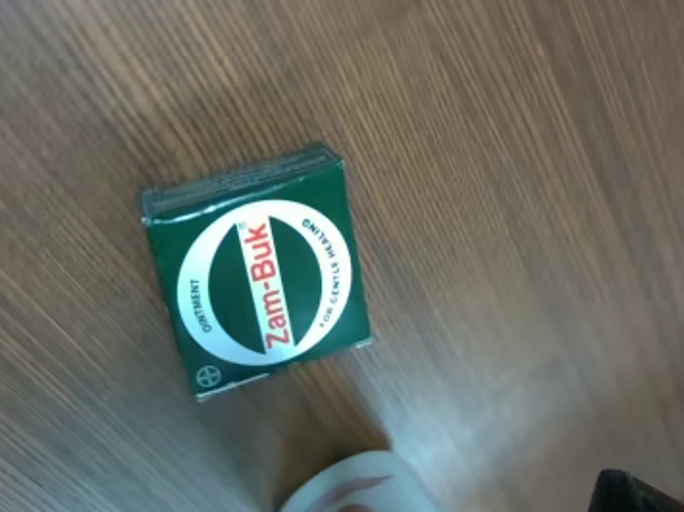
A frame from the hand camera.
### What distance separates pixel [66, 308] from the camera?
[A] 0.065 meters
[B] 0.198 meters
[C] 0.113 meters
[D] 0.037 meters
B

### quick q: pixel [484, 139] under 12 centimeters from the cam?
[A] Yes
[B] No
B

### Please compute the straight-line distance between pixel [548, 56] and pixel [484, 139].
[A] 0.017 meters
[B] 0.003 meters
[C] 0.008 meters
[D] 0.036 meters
D

